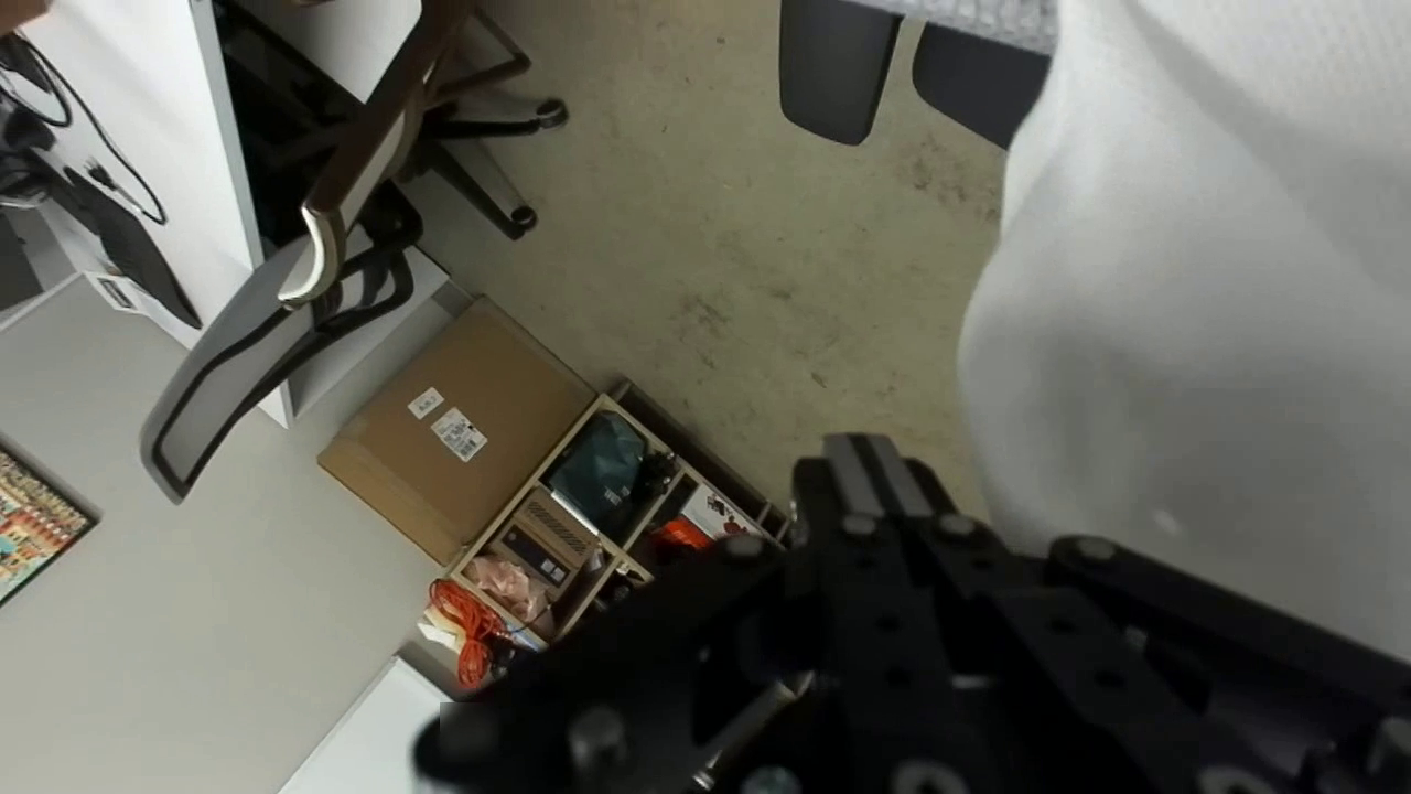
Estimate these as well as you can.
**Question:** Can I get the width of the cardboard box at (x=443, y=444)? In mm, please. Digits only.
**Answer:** 453

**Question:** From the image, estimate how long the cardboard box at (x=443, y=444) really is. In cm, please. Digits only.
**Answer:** 66

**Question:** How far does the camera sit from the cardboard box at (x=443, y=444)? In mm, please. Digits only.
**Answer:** 2219

